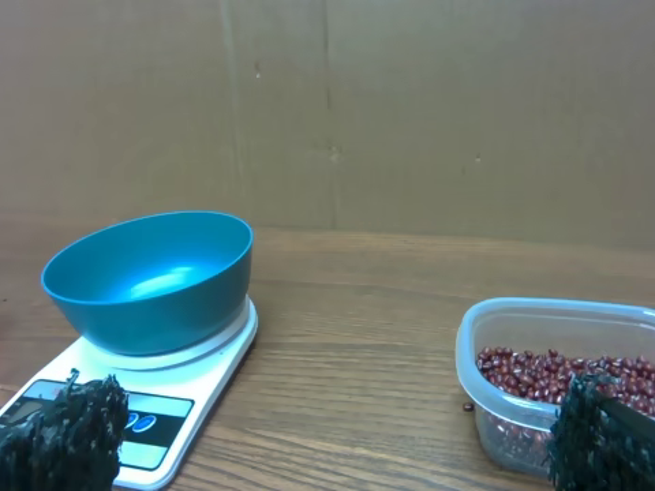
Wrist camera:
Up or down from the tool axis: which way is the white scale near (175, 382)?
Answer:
Move down.
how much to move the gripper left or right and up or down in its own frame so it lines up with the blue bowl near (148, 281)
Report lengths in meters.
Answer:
Go 0.20 m left and 0.15 m down.
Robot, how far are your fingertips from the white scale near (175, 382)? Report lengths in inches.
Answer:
11 in, roughly.
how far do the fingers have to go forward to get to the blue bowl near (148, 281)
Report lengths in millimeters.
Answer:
The blue bowl near (148, 281): 310 mm.
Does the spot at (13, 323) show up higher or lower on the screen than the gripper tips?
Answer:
In the photo, the spot at (13, 323) appears higher than the gripper tips.
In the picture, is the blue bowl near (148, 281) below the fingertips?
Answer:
No.
